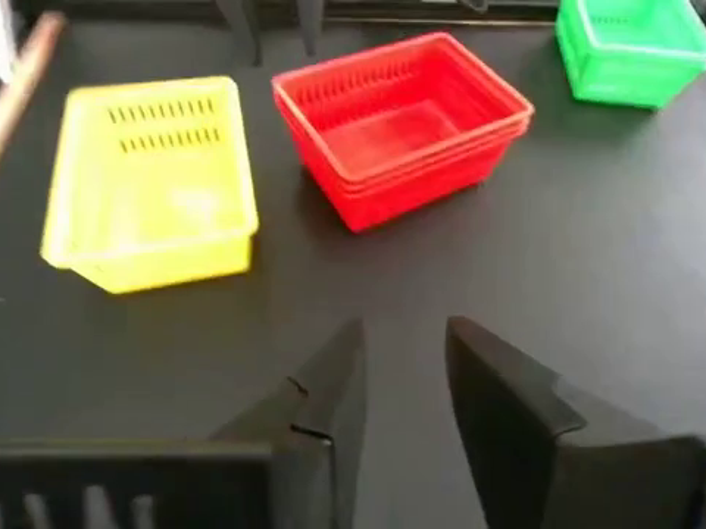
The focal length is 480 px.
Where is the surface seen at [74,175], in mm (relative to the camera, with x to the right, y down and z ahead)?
(-171, -55, 302)

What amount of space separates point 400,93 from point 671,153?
250 millimetres

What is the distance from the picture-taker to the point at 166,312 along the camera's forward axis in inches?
12.09

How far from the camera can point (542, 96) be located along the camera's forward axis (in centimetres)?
45.4

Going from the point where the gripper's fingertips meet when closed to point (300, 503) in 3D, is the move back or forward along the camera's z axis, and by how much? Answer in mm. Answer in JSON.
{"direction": "back", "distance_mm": 69}

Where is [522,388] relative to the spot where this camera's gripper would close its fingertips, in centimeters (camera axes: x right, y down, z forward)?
(1.0, 0.0, -3.7)

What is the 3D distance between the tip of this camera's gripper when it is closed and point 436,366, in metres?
0.191

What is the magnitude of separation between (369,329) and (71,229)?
185 millimetres

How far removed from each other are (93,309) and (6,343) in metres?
0.049

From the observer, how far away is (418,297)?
319 mm

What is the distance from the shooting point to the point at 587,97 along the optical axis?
1.456 ft

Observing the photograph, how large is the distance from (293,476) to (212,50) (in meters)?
0.510

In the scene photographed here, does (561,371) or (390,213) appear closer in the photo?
(561,371)

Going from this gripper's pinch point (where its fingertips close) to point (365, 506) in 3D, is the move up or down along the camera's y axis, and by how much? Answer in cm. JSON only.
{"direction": "down", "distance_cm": 10.6}

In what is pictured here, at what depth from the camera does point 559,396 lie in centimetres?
6.9

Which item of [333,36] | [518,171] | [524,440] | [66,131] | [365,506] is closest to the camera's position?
[524,440]

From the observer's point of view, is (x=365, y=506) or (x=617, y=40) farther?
(x=617, y=40)

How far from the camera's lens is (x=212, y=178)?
1.224ft

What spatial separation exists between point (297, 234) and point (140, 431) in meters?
0.158

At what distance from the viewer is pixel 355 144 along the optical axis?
39.2cm

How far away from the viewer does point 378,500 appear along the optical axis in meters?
0.248

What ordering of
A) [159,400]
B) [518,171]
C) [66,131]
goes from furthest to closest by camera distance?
[518,171], [66,131], [159,400]

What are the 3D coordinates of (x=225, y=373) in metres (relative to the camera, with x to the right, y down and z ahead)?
(-0.074, 0.064, 0.285)

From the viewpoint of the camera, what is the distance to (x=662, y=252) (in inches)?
13.72

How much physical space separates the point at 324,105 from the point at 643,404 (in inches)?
11.63

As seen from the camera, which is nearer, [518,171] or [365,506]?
[365,506]

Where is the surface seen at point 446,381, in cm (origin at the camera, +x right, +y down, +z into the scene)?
(5.6, 7.0, 28.6)
